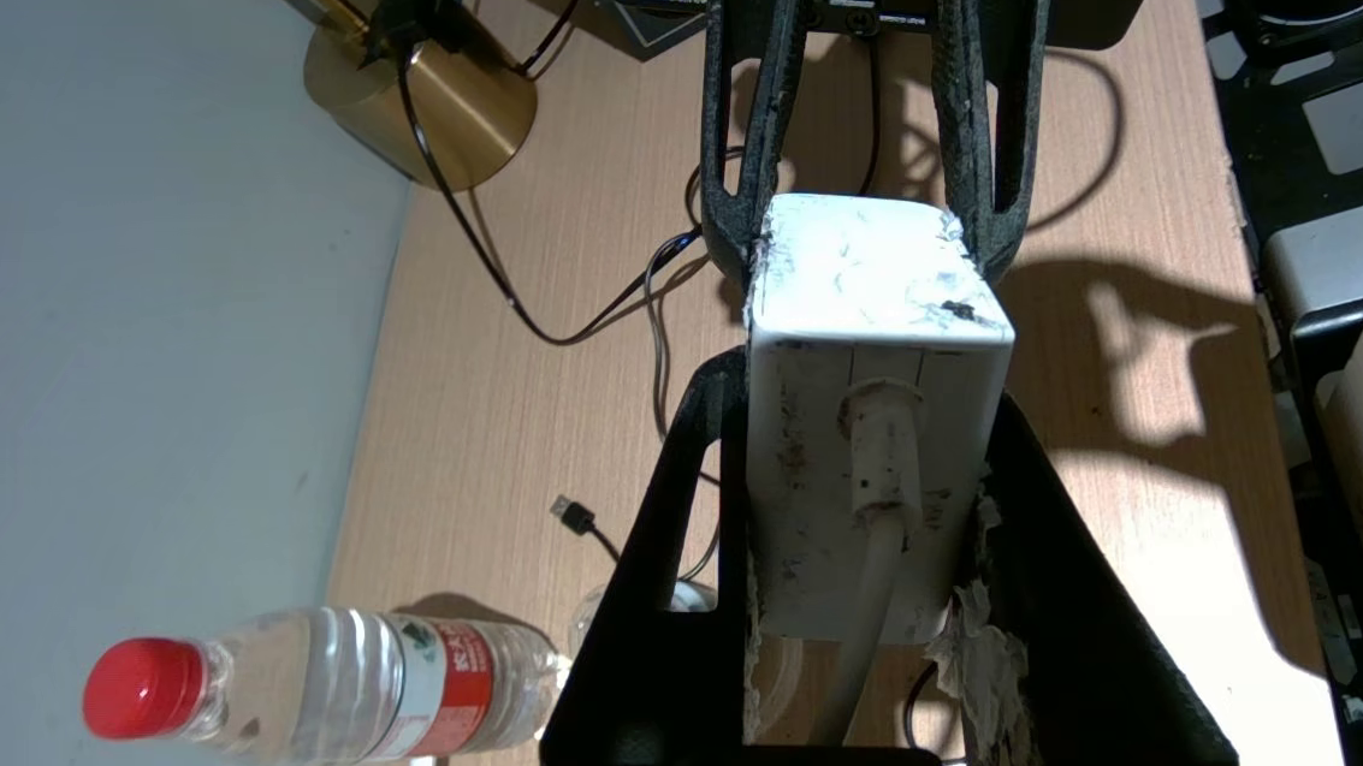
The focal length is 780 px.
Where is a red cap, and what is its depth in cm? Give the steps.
Location: (142, 689)
Endpoints: (143, 639), (143, 736)
Apparent size = 736 - 639 = 97 px
Real size ≈ 3.4 cm
Distance = focal length * real size / apparent size = 780 * 3.4 / 97 = 27.3 cm
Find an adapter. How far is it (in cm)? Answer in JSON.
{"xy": [871, 452], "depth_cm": 8.3}
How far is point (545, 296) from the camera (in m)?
0.548
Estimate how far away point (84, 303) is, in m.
0.435
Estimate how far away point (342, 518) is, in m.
0.564
